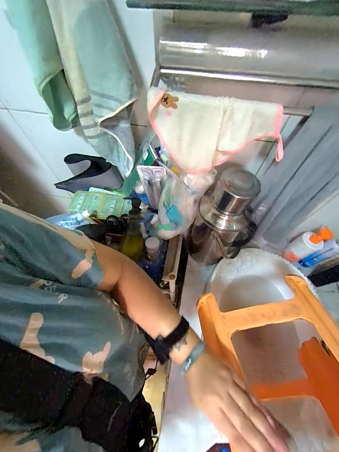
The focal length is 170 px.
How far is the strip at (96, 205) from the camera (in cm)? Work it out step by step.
Edge pixels: (71, 199), (130, 209)
Actual span ≈ 20.9 cm
Span in pixels = sqrt((130 - 71)^2 + (209 - 199)^2) = 60 px
Depth = focal length * actual span / span in pixels = 170 * 20.9 / 60 = 59.2 cm
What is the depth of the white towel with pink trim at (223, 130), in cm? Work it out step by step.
Edge pixels: (150, 123), (282, 141)
Actual span ≈ 26.5 cm
Span in pixels = sqrt((282 - 150)^2 + (141 - 123)^2) = 133 px
Depth = focal length * actual span / span in pixels = 170 * 26.5 / 133 = 33.9 cm
